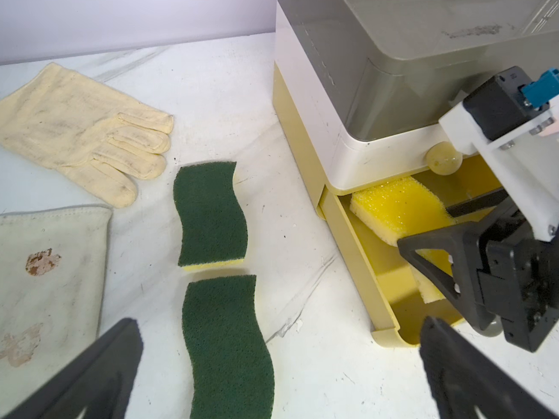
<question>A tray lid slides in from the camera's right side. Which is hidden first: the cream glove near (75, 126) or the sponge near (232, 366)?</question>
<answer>the sponge</answer>
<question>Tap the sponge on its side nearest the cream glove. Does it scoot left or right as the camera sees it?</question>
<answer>right</answer>
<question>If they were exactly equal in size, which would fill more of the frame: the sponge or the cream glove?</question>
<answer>the sponge</answer>
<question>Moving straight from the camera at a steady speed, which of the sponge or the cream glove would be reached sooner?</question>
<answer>the sponge</answer>
